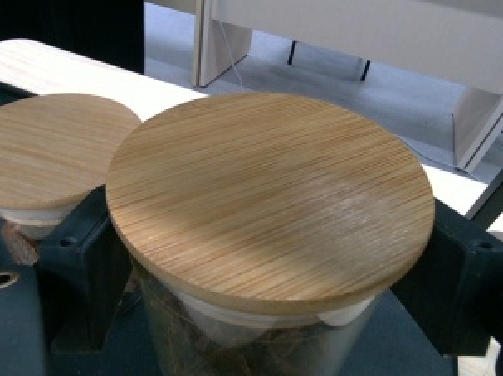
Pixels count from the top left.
Query: 32 millimeters wide hole, the wooden lid at (x=273, y=197) pass or not
Write 1 for yes and 0 for no.
Result: 0
Query: Where along the depth axis is the wooden lid at (x=273, y=197), counting from the camera?
Result: Approximately 61 millimeters.
